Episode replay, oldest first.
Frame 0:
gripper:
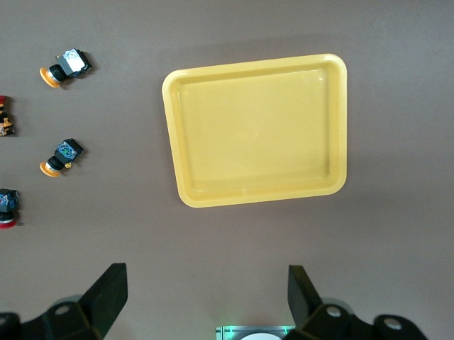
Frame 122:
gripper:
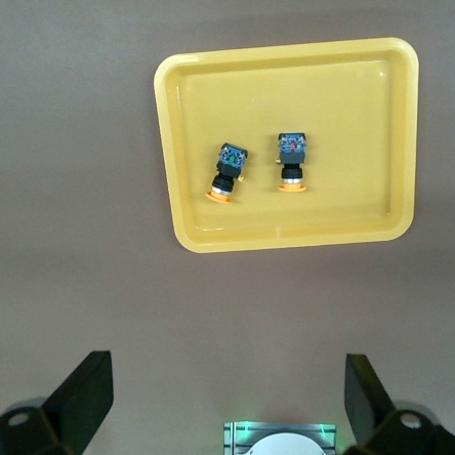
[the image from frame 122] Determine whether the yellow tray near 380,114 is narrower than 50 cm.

Yes.

